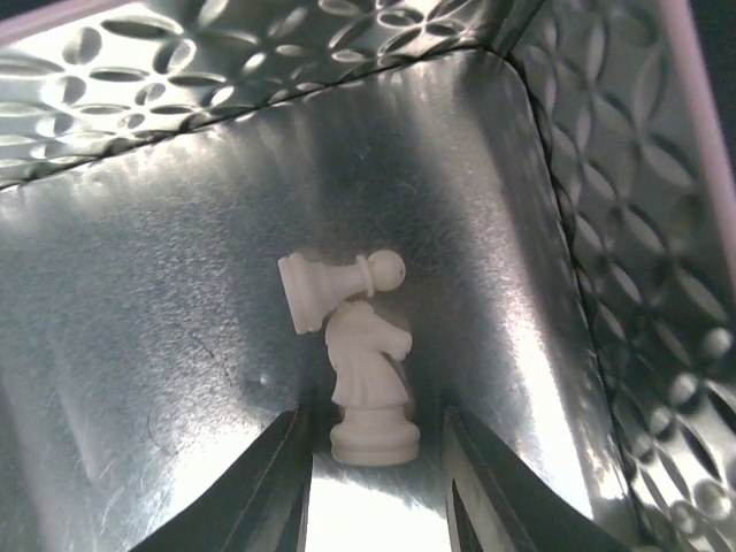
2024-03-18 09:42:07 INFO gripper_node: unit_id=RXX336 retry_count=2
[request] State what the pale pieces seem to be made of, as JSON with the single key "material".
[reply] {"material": "plastic"}
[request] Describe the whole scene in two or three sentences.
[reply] Two off-white chess pieces, a pawn and a knight, lie close together on a shiny grey surface with raised, patterned walls around it. Two dark gripper fingers reach in from the bottom of the photo, on either side of the knight's base.
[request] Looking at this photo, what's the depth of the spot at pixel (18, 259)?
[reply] 99 mm
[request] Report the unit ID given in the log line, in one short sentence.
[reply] The unit ID is RXX336.
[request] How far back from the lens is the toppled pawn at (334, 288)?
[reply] 92 mm
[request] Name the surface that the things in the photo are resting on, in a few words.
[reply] A shiny, silvery-grey tray floor
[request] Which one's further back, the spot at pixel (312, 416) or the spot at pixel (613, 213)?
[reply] the spot at pixel (312, 416)
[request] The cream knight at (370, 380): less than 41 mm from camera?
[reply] no
